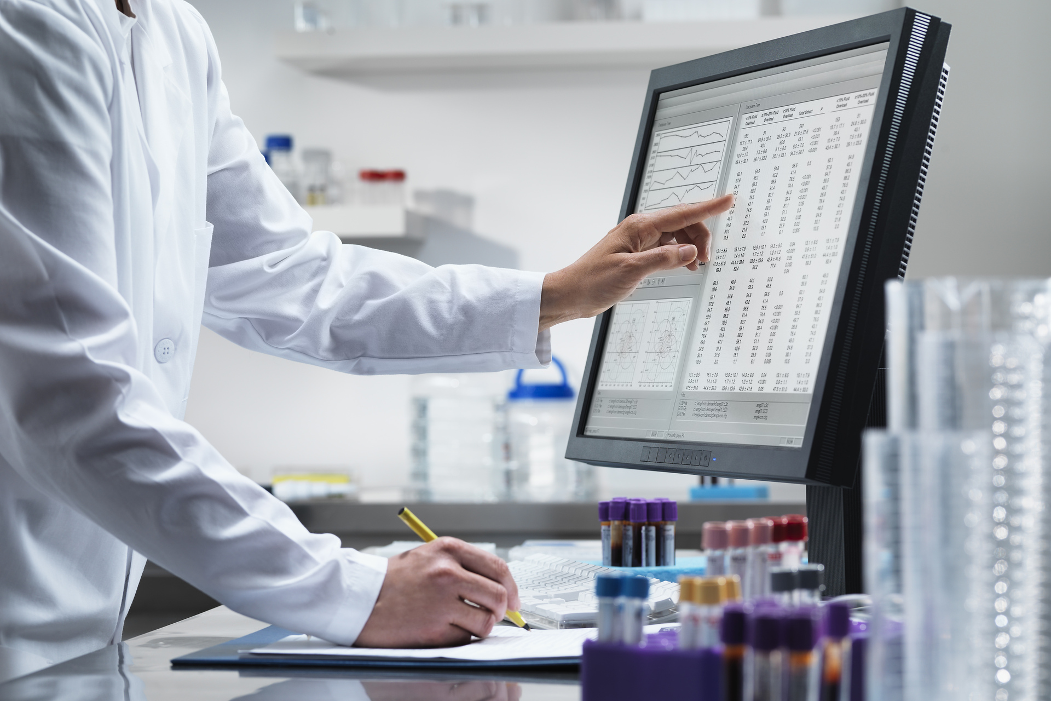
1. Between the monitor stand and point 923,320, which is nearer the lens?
point 923,320
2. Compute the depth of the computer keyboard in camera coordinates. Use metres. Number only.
1.28
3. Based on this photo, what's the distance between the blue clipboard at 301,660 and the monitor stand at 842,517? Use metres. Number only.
0.45
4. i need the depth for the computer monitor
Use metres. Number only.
1.25
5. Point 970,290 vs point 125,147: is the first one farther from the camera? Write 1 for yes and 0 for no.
0
